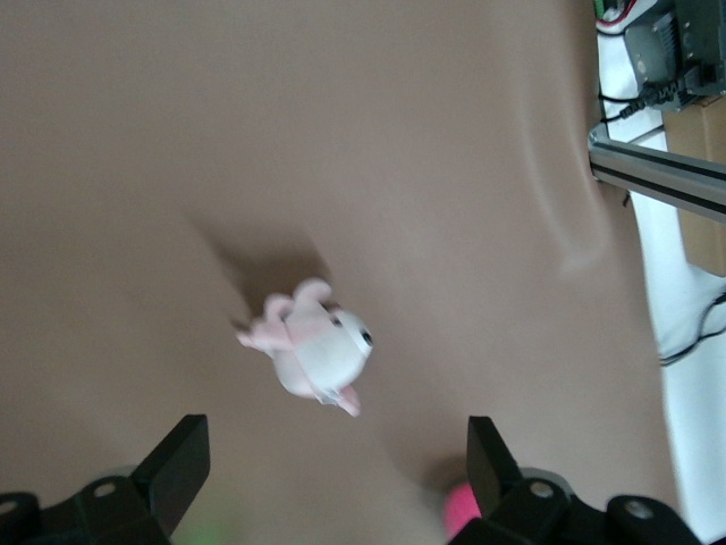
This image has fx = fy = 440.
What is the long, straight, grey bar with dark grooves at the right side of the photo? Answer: A metal rail
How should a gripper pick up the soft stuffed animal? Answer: Gently squeeze its body
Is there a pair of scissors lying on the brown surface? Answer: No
Estimate the camera's range to the spot at column 311, row 352. Report lengths in cm. Answer: The range from the camera to the spot at column 311, row 352 is 46.4 cm.
